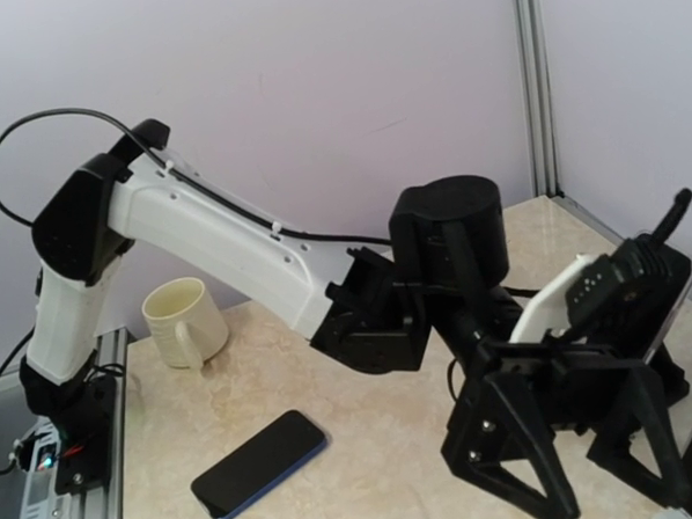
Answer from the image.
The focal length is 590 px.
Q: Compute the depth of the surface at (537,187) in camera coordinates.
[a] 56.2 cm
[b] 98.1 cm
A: b
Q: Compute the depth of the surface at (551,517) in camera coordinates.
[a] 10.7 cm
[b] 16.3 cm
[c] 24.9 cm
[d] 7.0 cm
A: c
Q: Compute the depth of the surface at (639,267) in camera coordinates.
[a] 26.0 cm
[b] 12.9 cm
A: a
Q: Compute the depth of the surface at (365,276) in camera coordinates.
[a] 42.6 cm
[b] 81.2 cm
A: a
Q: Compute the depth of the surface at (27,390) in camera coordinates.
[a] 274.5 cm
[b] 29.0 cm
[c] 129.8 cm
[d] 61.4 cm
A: d
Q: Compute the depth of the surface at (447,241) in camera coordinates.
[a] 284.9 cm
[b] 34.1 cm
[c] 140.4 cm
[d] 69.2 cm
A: b
